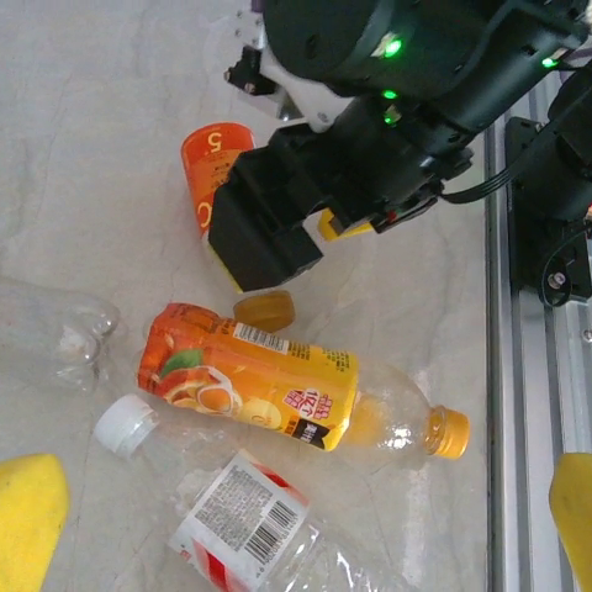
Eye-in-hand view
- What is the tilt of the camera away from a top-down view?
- Roughly 28 degrees.
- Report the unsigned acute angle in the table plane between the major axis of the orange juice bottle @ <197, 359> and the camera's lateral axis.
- Roughly 6 degrees.
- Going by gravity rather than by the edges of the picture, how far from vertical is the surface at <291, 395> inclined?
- Roughly 62 degrees.
